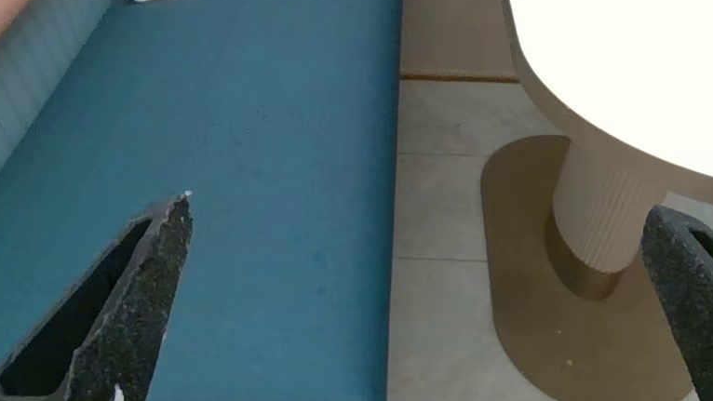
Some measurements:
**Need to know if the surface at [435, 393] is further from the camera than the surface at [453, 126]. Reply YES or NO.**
NO

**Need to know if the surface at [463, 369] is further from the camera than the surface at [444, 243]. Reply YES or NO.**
NO

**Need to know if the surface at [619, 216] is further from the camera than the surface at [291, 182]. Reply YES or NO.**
YES

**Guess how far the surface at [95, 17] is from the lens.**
103.1 centimetres

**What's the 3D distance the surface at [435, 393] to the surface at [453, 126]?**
69.1 centimetres

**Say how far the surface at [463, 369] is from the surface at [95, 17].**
85.7 centimetres

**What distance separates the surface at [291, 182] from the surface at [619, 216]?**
54.1 centimetres

